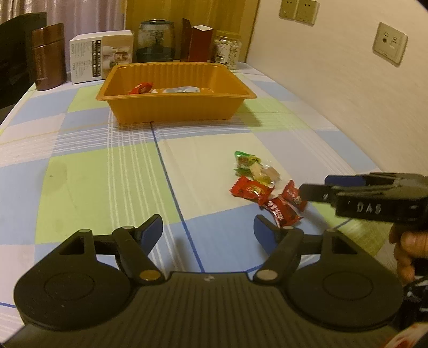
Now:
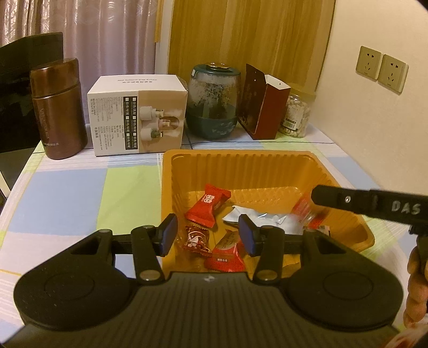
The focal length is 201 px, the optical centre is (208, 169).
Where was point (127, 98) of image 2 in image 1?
[94, 41]
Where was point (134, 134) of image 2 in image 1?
[98, 65]
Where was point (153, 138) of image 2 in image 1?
[111, 67]
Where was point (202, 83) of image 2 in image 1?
[145, 31]
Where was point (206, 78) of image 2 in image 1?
[147, 27]
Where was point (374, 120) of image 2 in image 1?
[294, 50]
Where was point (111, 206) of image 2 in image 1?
[79, 101]
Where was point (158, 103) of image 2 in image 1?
[114, 43]
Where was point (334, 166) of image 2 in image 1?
[256, 85]
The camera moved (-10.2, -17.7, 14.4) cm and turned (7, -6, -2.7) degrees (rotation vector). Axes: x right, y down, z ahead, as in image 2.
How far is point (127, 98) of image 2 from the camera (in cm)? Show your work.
Same point in image 1: (94, 41)
Lens distortion: too large to triangulate
Depth: about 31.1 cm
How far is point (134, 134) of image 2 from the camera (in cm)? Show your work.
Same point in image 1: (98, 65)
Lens distortion: too large to triangulate
Depth: about 35.7 cm
